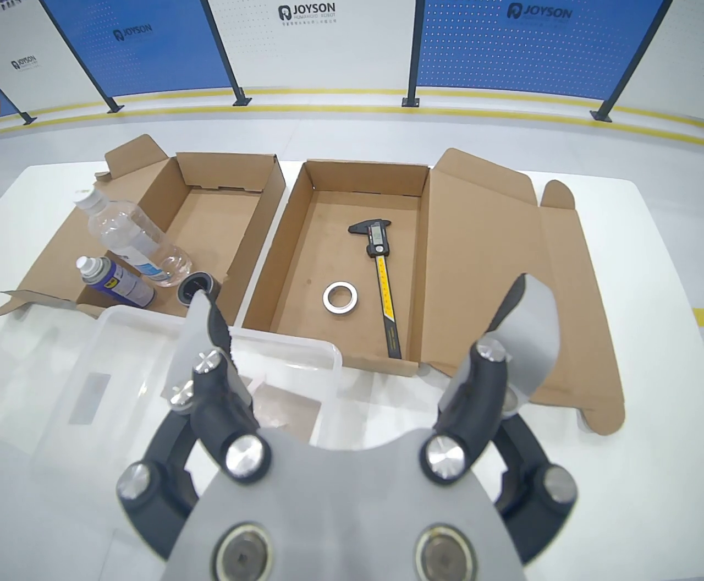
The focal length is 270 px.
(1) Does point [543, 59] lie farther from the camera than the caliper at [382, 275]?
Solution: Yep.
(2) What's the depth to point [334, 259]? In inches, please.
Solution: 16.7 in.
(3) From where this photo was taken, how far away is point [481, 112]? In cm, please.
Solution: 195.6 cm.
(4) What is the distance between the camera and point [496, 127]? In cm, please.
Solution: 183.4 cm.
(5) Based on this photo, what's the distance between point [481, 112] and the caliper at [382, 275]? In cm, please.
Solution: 223.7 cm.
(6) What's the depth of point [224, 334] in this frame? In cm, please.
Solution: 10.1 cm.
